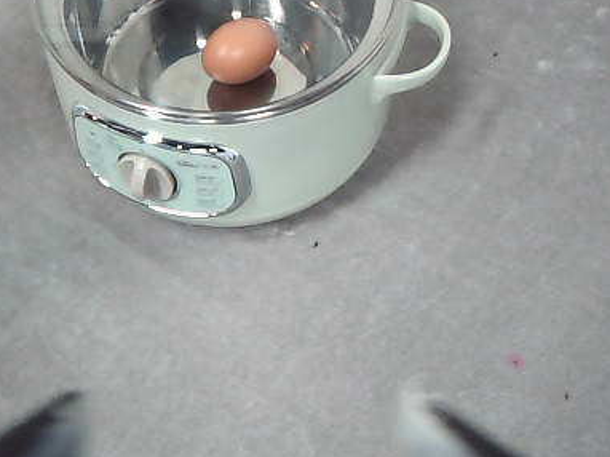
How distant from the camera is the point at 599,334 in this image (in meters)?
0.498

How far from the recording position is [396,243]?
1.740 ft

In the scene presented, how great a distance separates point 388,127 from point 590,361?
0.230m

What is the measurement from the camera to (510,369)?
1.590 ft

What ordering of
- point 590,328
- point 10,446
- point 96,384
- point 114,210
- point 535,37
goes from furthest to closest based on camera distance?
point 535,37
point 114,210
point 590,328
point 96,384
point 10,446

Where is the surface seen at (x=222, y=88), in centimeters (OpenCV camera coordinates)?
(-6.3, -10.7, 55.4)

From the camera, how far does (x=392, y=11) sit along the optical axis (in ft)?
1.522

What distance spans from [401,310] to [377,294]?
20 millimetres

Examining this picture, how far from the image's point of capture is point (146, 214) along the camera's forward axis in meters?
0.536

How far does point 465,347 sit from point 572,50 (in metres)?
0.289

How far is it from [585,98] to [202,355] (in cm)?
36.9

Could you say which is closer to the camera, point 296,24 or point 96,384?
point 96,384

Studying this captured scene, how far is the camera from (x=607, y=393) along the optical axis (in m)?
0.478

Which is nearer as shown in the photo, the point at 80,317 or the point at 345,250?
the point at 80,317

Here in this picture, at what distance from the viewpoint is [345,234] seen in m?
0.533

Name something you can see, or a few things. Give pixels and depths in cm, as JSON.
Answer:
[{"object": "pot", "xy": [261, 160], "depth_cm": 44.7}, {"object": "reddish-brown egg", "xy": [240, 50], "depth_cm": 51.4}]

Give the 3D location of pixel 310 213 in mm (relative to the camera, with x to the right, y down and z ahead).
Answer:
(4, -11, 542)

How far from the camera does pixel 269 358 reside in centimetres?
48.2
